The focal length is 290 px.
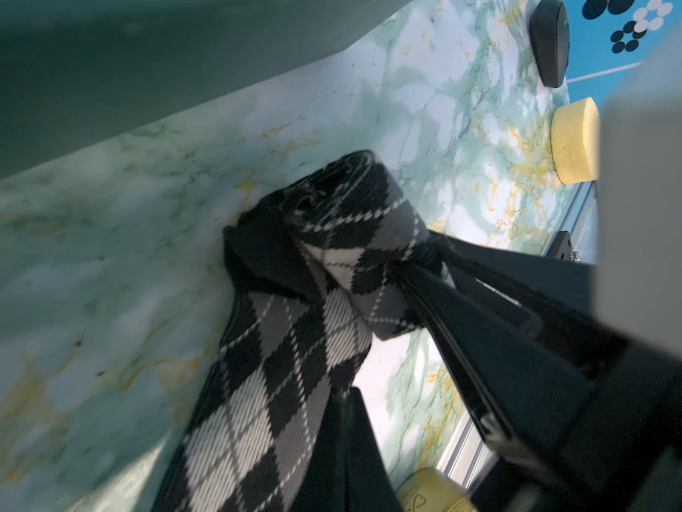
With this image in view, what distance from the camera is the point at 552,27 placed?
0.307 metres

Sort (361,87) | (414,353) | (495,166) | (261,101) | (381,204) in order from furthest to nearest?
(495,166), (414,353), (361,87), (261,101), (381,204)

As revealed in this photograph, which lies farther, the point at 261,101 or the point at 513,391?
the point at 261,101

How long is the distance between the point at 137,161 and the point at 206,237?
3.4cm

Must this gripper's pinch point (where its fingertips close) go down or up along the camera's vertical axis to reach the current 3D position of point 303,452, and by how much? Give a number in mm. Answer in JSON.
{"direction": "down", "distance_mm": 37}

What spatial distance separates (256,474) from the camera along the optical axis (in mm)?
119

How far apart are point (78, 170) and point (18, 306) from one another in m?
0.042

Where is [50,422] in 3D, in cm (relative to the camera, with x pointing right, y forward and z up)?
(-8.9, 9.1, -4.7)

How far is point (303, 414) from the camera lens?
0.133 m

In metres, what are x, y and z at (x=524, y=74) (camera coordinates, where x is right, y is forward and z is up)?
(0.209, 0.315, 0.194)

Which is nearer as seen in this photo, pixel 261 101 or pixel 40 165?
pixel 40 165

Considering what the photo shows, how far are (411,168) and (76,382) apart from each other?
0.631 feet

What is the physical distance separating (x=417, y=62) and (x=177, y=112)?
0.548 ft

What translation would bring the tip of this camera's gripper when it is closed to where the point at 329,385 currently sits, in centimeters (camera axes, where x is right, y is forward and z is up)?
(-0.5, 4.4, -1.3)

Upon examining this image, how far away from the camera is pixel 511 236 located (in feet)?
0.957

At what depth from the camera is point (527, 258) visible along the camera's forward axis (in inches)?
3.65

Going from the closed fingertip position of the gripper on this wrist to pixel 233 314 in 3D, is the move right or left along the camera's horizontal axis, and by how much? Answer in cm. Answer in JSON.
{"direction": "left", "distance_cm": 4.4}

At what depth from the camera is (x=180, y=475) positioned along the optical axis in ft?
0.352

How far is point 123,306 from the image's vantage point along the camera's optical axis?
101 millimetres

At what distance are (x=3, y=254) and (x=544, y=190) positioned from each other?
447mm

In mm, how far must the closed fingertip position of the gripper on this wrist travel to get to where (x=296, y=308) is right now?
44

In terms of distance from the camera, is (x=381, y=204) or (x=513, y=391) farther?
(x=381, y=204)

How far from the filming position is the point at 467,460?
0.785ft

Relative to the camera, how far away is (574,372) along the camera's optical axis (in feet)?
0.235

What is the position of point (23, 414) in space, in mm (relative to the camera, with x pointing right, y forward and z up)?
(-94, 88, -43)

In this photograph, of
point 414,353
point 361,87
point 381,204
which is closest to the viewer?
point 381,204
